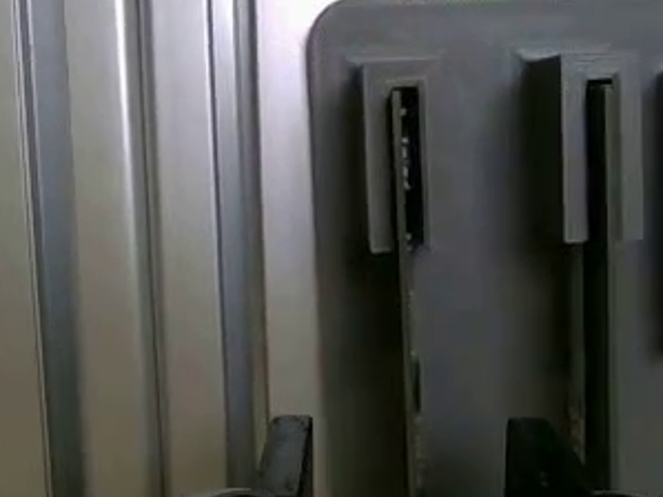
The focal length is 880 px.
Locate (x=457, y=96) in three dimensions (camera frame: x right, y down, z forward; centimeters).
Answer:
(2.7, -3.2, 18.1)

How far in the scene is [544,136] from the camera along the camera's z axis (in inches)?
6.86

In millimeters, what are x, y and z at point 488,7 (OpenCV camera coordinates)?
(33, -50, 180)

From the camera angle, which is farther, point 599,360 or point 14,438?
point 14,438

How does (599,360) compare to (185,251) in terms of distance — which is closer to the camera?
(599,360)

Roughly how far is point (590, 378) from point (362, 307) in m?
0.049

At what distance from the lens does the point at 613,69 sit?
6.22 inches

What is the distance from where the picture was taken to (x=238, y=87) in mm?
190

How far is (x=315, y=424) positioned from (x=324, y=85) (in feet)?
0.244

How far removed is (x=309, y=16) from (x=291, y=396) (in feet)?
0.272

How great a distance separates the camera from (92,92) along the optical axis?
188 millimetres

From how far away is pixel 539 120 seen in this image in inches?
6.91

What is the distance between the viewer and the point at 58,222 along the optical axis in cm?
19.2

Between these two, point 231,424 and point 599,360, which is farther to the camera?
point 231,424

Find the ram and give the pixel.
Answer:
(406, 271)

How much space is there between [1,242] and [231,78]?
6.2 cm

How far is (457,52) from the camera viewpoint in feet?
0.592

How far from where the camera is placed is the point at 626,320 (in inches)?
7.39
